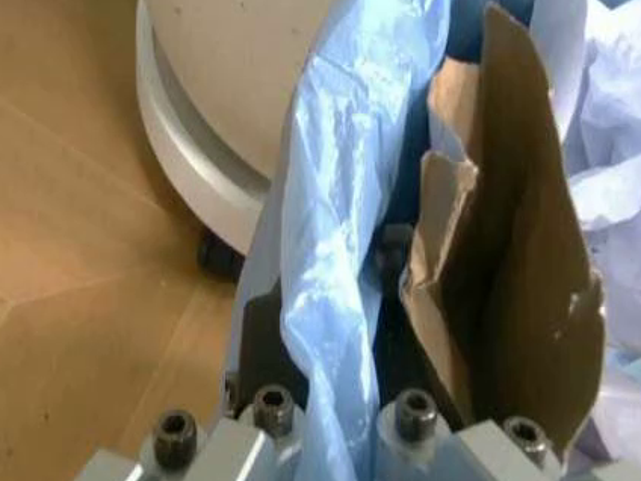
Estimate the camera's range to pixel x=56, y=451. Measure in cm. 38.5 centimeters
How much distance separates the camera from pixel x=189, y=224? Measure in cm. 51.1 centimeters
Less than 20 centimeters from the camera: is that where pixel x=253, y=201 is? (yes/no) no
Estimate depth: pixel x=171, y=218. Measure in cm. 50.8 centimeters
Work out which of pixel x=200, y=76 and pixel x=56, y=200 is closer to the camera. pixel x=200, y=76
